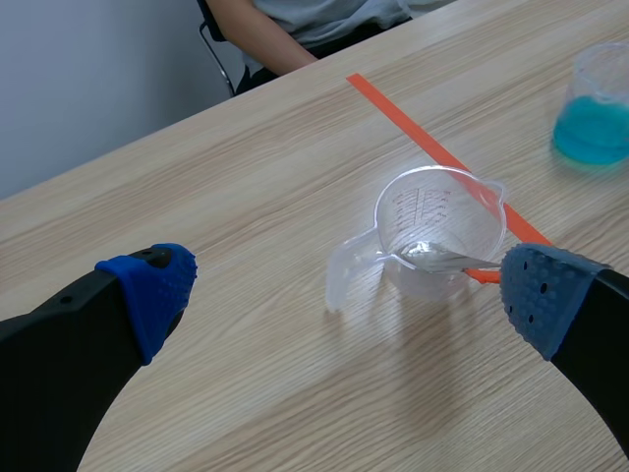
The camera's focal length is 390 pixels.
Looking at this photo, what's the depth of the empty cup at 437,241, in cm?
35.9 cm
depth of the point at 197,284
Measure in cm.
37.9 cm
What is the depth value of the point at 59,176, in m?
0.493 m
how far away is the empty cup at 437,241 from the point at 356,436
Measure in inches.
7.2 in
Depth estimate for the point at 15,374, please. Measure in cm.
6.0 cm
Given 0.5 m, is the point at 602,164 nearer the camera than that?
yes
